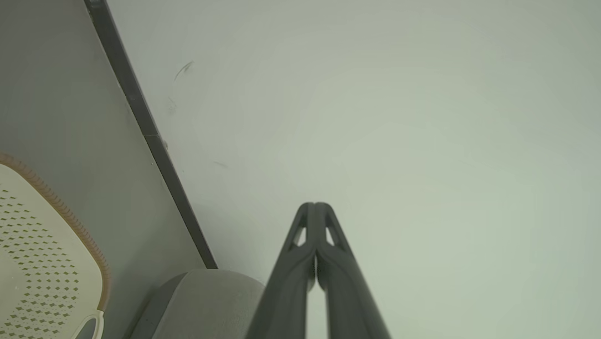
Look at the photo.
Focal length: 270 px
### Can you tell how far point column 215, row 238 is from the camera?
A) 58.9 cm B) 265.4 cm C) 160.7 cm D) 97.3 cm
D

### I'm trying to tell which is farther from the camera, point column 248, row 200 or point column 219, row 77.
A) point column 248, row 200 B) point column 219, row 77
A

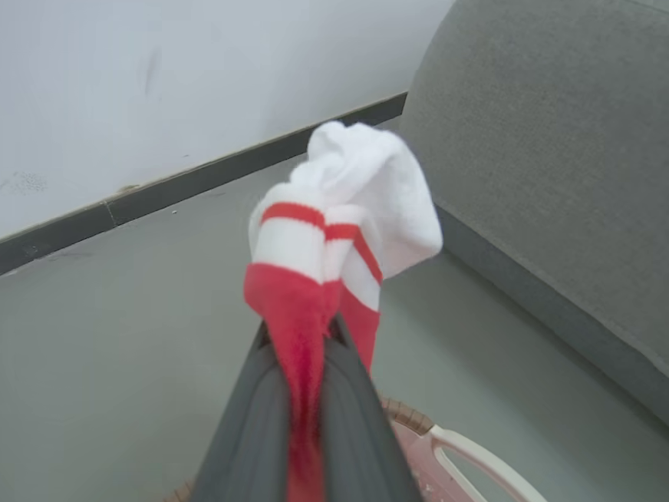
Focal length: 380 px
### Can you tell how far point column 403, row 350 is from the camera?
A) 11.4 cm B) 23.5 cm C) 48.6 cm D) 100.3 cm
C

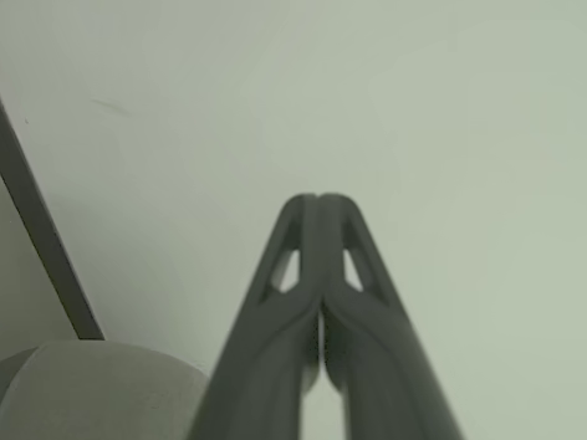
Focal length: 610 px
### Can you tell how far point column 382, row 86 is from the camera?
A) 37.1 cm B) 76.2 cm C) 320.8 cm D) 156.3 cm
B

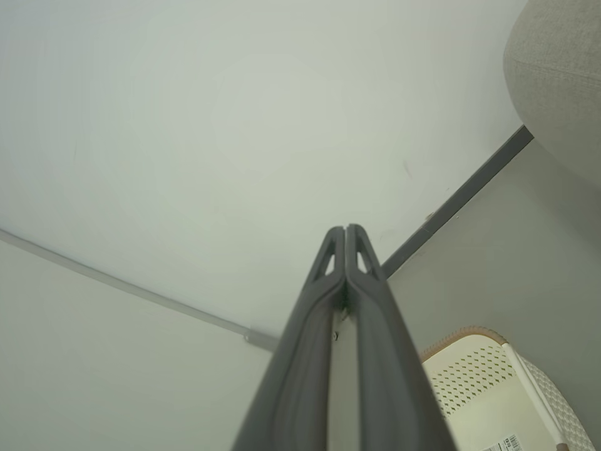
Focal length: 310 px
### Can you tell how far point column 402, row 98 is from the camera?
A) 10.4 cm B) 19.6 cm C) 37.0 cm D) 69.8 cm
D

